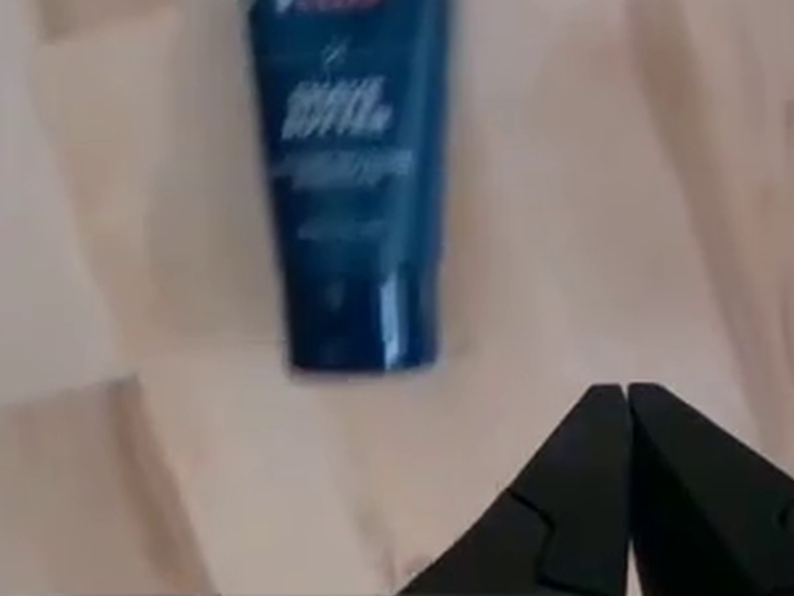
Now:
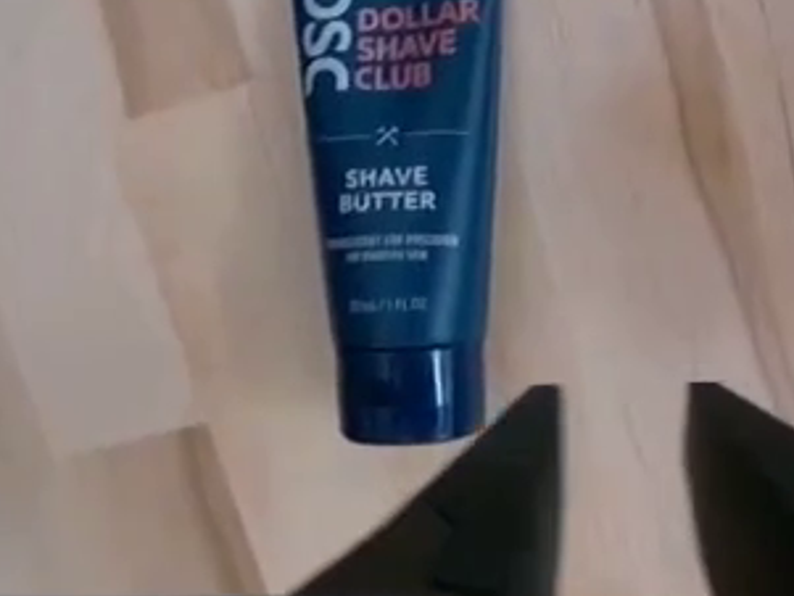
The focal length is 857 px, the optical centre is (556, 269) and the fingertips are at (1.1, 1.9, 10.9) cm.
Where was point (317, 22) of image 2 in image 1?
out of view
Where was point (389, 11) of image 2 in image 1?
out of view
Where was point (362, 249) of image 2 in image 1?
[310, 174]
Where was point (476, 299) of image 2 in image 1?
[430, 220]
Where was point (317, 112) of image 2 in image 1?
[260, 28]
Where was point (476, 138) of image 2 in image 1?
[429, 56]
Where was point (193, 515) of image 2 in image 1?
[121, 480]
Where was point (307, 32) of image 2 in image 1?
out of view
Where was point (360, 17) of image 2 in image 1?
out of view
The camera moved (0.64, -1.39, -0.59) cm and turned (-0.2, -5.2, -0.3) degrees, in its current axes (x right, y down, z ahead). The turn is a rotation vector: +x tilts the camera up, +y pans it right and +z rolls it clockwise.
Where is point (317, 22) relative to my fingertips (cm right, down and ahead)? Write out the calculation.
In image 1: out of view, so can't triangulate
Depth ≈ 16.4 cm
Right of the camera = (x − centre x) × depth / focal length = (317 − 556) × 16.4 / 857 = -4.6 cm
Down from the camera = (y − centre y) × depth / focal length = (22 − 269) × 16.4 / 857 = -4.7 cm
From the fingertips = (right, down, depth) − fingertips = (-4.6, -4.7, 16.4) − (1.1, 1.9, 10.9) = (-5.7, -6.6, 5.5) cm
Would the fingertips close on that exact spot? no
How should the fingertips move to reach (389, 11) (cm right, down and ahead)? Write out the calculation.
In image 1: out of view, so can't triangulate
Depth ≈ 16.3 cm
Right of the camera = (x − centre x) × depth / focal length = (389 − 556) × 16.3 / 857 = -3.2 cm
Down from the camera = (y − centre y) × depth / focal length = (11 − 269) × 16.3 / 857 = -4.9 cm
From the fingertips = (right, down, depth) − fingertips = (-3.2, -4.9, 16.3) − (1.1, 1.9, 10.9) = (-4.3, -6.8, 5.4) cm
Would the fingertips close on that exact spot? no
